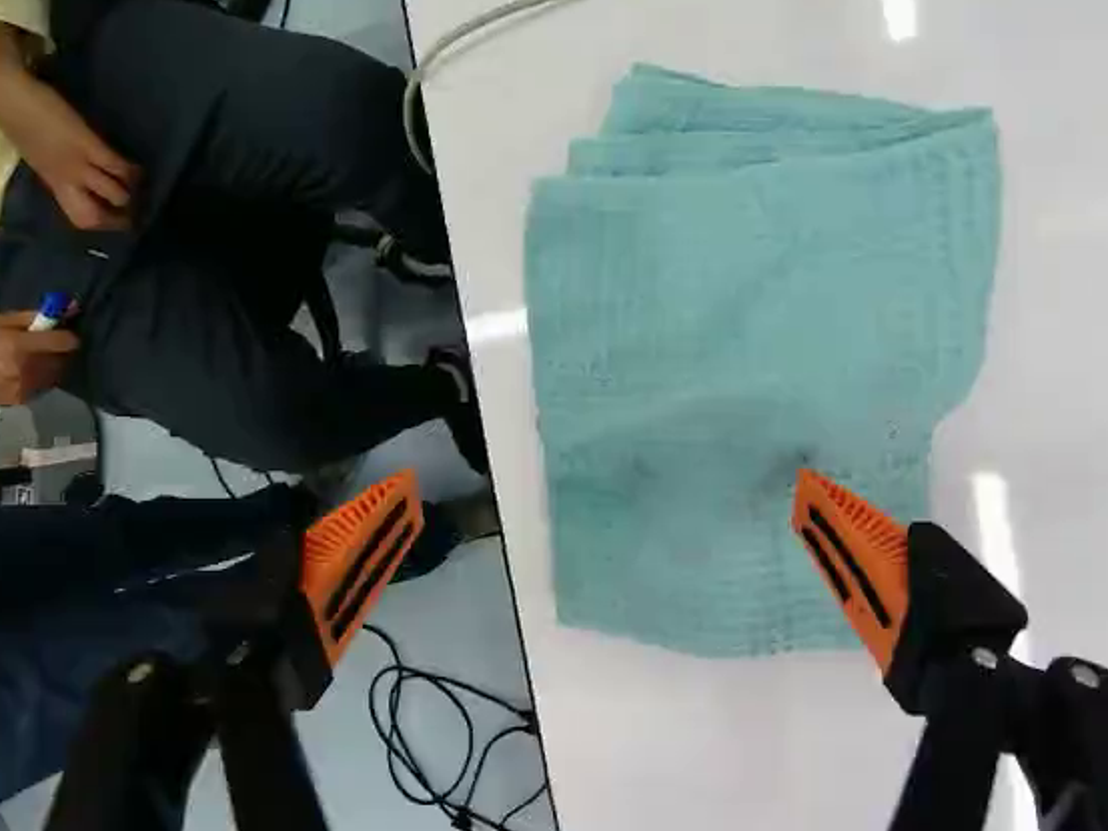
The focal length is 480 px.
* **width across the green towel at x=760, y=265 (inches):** 7.1
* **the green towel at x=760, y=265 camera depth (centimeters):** 19.8
